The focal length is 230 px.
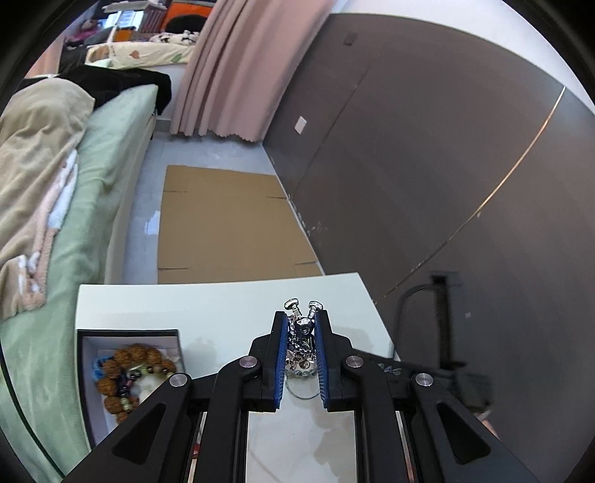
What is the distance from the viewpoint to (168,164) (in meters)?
1.035

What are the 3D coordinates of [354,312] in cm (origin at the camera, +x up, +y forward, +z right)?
(-8.6, 35.0, 8.8)

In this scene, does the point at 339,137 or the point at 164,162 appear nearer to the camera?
the point at 339,137

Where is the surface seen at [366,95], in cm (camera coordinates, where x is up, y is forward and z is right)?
(68.6, 75.3, 28.2)

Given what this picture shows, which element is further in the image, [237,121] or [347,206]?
[237,121]

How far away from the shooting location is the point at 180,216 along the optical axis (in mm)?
869

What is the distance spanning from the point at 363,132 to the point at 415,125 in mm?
242

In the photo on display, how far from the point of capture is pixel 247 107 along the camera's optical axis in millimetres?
1243

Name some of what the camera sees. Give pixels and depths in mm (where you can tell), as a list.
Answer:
- white table [208, 305]: 259 mm
- dark wall panel [428, 149]: 579 mm
- silver chain necklace [300, 327]
- black jewelry box [128, 372]: 150 mm

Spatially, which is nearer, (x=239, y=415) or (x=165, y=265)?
(x=239, y=415)

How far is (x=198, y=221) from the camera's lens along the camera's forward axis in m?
0.901

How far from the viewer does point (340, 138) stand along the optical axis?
0.906 meters

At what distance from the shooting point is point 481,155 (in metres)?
0.436

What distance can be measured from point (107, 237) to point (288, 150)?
1150 millimetres

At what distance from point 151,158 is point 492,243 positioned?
1.544 meters

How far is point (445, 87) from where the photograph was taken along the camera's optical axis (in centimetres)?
46.9

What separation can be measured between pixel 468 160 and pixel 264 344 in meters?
0.699

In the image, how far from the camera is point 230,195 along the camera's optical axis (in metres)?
1.082
